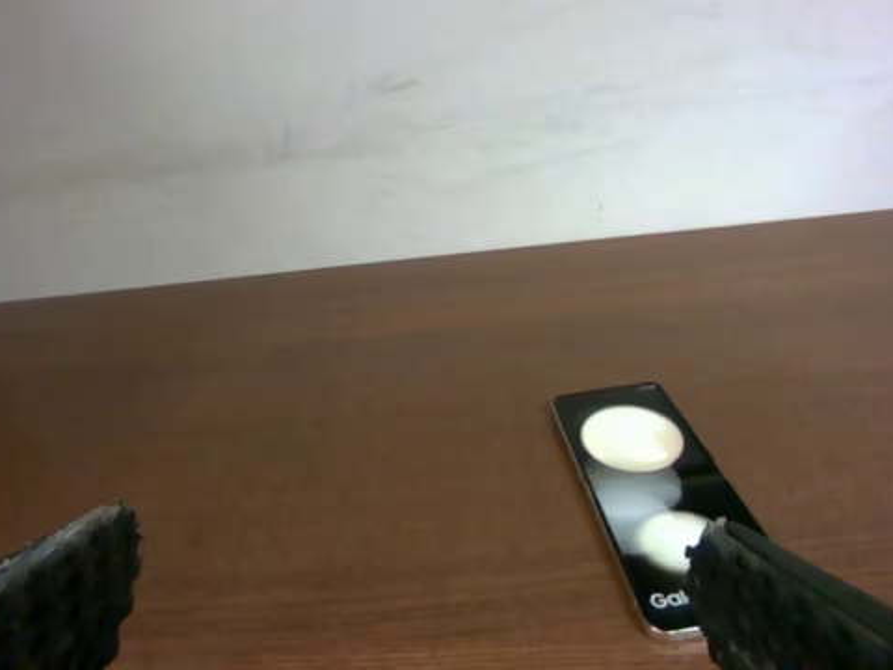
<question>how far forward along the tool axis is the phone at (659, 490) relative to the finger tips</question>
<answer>Roughly 17.4 centimetres ahead of the tips.</answer>
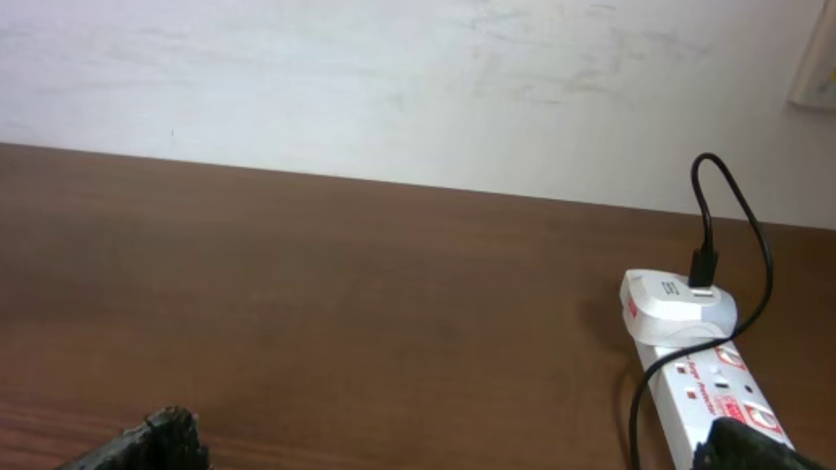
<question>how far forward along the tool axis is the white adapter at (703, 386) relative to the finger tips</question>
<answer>Roughly 18.9 centimetres ahead of the tips.</answer>
